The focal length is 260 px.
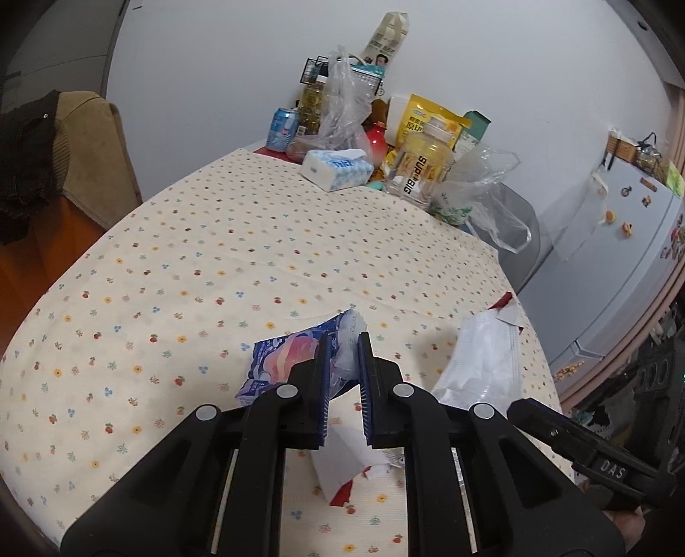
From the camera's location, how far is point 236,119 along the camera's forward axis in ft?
2.944

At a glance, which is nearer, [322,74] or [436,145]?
[436,145]

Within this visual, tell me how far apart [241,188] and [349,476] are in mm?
421

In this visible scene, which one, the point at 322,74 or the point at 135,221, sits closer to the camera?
the point at 135,221

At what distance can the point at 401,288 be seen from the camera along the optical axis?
34.1 centimetres

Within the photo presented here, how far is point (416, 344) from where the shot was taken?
10.76 inches

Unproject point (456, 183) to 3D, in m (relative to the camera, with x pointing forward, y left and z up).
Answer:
(0.471, -0.228, 0.183)

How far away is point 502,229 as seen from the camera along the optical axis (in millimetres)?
545

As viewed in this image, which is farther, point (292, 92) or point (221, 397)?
point (292, 92)

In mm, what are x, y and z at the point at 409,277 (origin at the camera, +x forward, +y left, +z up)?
(369, -97, -4)

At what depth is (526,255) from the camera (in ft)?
3.058

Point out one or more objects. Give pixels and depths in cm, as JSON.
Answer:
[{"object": "table", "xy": [214, 240], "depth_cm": 28.5}]

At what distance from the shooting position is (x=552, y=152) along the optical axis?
0.815 meters

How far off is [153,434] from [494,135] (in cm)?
124.4

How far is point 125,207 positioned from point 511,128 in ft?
4.213

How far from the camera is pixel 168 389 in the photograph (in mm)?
148

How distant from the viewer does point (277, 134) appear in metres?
0.571

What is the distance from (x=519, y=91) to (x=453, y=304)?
103.7 centimetres
